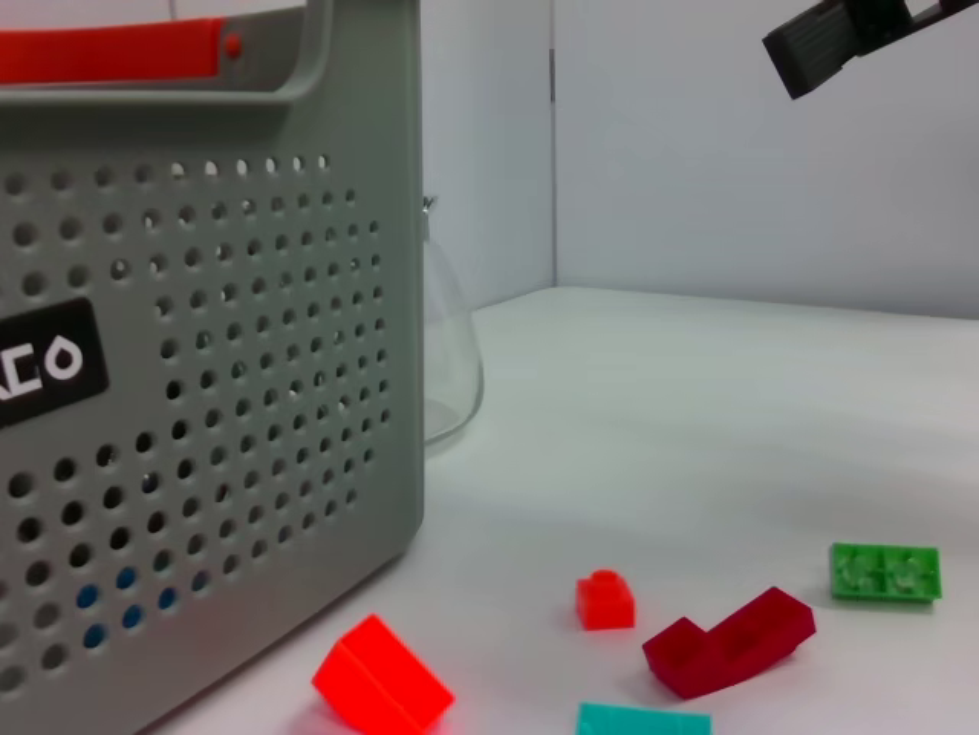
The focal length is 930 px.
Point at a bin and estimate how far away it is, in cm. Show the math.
Pixel: (230, 383)
Opposite edges: (212, 86), (212, 683)
Size in the image = 683 - 86 = 597 px
Physical size ≈ 15.4 cm
Depth = focal length · physical size / size in the image = 930 · 15.4 / 597 = 24.0 cm
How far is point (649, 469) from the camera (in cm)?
41.4
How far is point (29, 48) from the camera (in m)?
0.430
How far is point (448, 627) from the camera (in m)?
0.293
